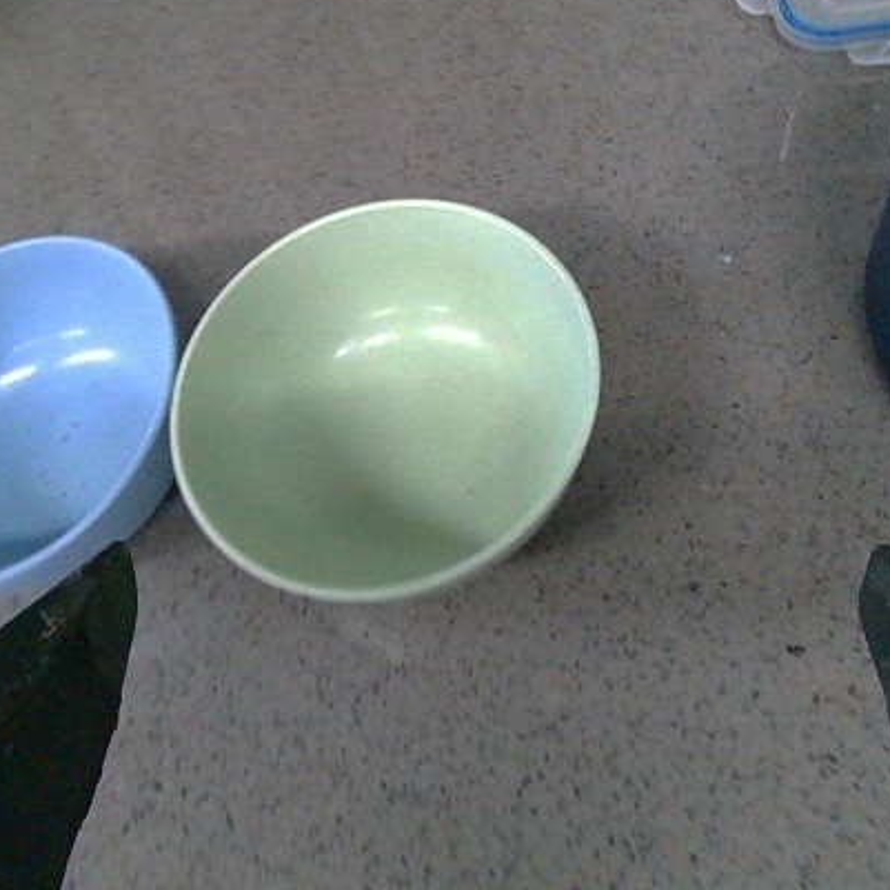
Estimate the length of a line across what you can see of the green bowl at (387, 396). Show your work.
Actual size ≈ 12.7 cm
Edges: (174, 400), (598, 400)
Size in pixels = 598 - 174 = 424 px
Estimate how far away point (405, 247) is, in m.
0.30
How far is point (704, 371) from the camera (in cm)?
30.0
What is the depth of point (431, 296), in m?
0.31
